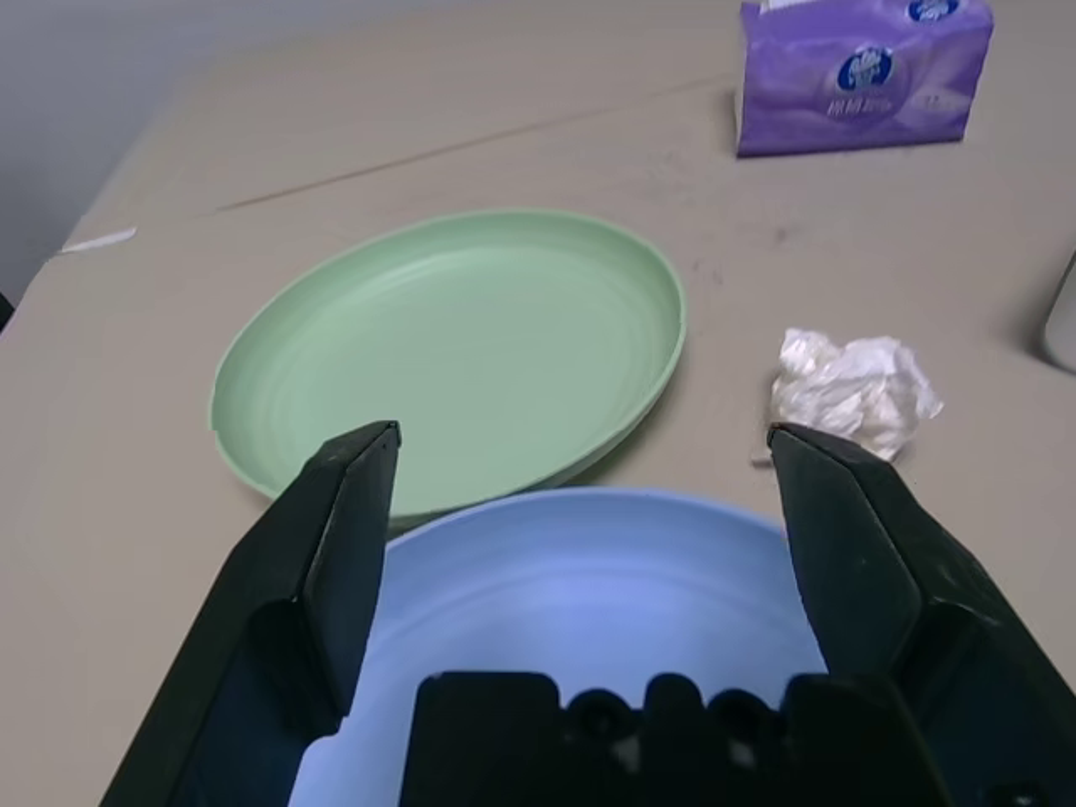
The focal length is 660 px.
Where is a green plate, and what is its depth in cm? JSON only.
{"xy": [516, 335], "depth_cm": 28.1}
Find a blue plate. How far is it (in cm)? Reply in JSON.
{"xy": [589, 587], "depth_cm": 18.4}
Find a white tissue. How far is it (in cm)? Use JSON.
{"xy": [865, 390], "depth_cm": 20.0}
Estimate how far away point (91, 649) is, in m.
0.205
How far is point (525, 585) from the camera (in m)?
0.187
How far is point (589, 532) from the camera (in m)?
0.187
